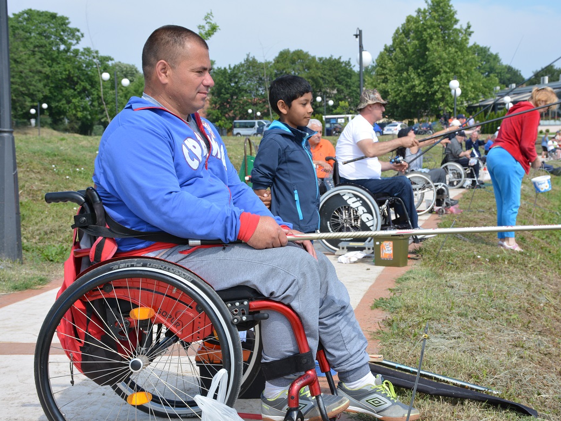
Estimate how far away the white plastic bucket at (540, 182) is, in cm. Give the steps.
Edge pixels: (531, 181), (550, 177)
Actual span ~ 25.4 cm
Apparent span = sqrt((550 - 531)**2 + (181 - 177)**2) = 19 px
Focal length ~ 600 px
Depth = focal length * actual span / apparent span = 600 * 25.4 / 19 = 802.1 cm
